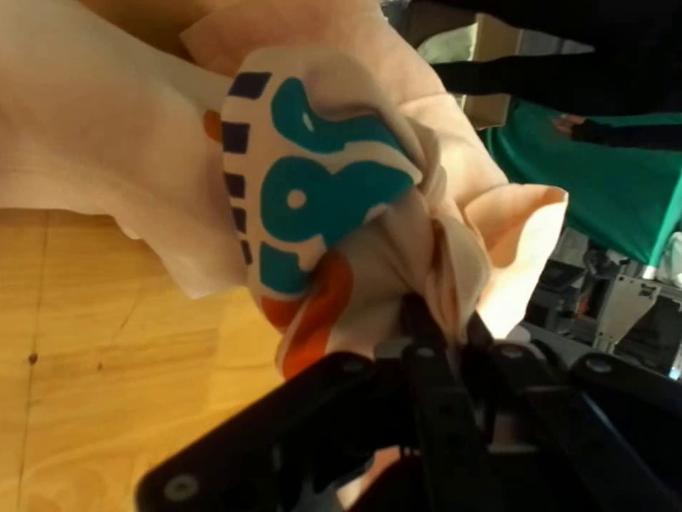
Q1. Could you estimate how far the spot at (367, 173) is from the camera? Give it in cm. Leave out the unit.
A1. 15.8

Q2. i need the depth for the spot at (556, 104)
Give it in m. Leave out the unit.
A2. 1.350

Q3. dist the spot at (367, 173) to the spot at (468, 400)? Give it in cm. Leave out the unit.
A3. 8.0

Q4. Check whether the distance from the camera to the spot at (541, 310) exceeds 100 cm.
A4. yes

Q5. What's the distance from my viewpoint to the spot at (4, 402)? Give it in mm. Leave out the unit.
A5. 292

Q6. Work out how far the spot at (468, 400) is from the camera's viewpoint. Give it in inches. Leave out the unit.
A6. 4.0

